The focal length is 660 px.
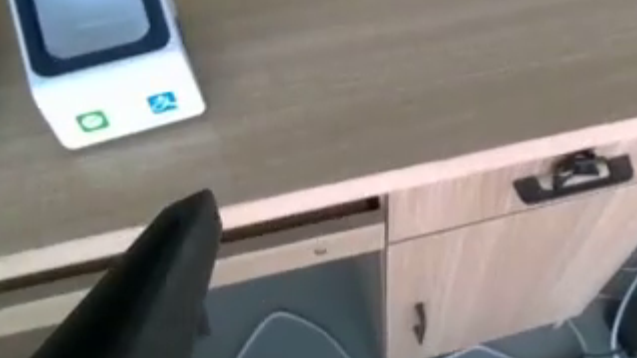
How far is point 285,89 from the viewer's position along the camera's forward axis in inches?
19.25

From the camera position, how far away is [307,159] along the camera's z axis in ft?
1.502

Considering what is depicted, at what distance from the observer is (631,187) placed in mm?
587

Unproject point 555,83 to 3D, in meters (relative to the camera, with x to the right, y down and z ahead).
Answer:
(0.178, -0.073, 0.474)

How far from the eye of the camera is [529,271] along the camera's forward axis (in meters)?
0.723

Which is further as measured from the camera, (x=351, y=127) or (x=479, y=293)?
(x=479, y=293)

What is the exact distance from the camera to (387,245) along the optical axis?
22.72 inches

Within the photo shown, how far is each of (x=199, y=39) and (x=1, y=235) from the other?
0.640 feet

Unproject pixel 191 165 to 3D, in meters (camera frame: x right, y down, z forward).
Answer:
(-0.085, -0.008, 0.463)

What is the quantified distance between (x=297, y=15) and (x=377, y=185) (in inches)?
6.22

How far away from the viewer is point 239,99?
1.599 ft

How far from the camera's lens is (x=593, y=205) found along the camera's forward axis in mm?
600

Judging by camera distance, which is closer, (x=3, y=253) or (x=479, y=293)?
(x=3, y=253)

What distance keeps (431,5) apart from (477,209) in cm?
17.4

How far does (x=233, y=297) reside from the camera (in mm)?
1164

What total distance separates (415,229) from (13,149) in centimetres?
30.7

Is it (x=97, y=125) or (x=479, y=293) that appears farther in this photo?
(x=479, y=293)

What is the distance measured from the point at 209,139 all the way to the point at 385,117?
0.407 ft

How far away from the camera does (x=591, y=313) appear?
110.5 centimetres

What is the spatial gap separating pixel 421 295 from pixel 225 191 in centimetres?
33.6

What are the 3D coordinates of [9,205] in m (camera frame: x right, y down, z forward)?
(-0.200, 0.019, 0.458)
